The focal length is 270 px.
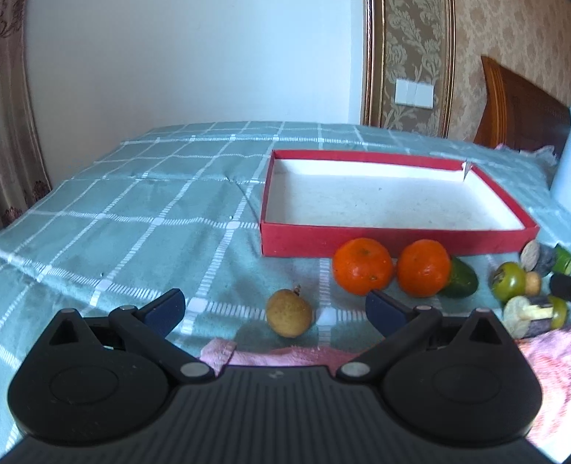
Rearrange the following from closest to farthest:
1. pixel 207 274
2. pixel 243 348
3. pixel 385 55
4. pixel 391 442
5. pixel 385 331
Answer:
1. pixel 391 442
2. pixel 385 331
3. pixel 243 348
4. pixel 207 274
5. pixel 385 55

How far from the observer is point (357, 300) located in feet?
0.62

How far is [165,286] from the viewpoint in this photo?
0.636 ft

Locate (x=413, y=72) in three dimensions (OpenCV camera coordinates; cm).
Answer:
(45.5, -54.8, 76.1)

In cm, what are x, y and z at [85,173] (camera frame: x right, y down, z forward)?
(-37.0, -10.5, 40.0)

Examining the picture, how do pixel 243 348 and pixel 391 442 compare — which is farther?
pixel 243 348

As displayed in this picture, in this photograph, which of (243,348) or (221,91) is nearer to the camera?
(243,348)

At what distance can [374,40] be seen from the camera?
0.68 metres

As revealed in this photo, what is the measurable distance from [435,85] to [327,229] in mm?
954

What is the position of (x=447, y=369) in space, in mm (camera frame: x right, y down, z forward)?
(42, 35, 54)

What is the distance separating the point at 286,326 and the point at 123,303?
0.403 feet

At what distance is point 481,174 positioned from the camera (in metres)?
0.33

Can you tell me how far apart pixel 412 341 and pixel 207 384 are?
0.197 feet

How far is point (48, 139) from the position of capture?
27.93 inches

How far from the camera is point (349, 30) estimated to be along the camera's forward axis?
0.73 m

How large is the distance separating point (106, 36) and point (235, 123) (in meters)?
0.60

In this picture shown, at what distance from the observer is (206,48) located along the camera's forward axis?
27.52 inches

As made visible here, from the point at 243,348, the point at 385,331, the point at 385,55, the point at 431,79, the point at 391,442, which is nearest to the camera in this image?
the point at 391,442

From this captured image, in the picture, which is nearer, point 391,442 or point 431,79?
point 391,442

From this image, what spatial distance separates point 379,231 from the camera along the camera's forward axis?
20.5 cm

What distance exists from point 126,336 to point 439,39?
45.05 inches

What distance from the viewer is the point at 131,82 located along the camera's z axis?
0.70m

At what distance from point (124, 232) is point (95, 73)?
818 mm
